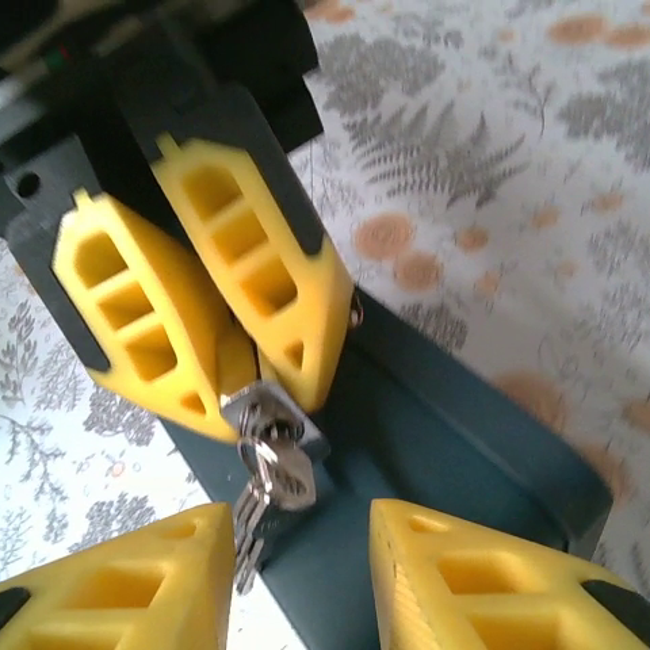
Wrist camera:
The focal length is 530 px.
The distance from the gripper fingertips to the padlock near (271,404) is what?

1.2 in.

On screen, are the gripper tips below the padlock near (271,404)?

Yes.

